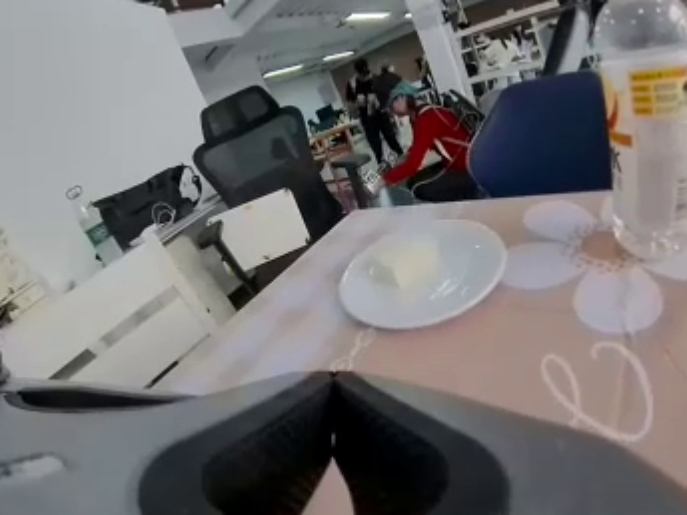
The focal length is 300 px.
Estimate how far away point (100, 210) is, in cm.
103.6
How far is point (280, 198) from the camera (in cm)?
124.1
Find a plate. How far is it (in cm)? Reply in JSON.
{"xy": [474, 252], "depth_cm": 25.5}
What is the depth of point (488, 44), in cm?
247.3
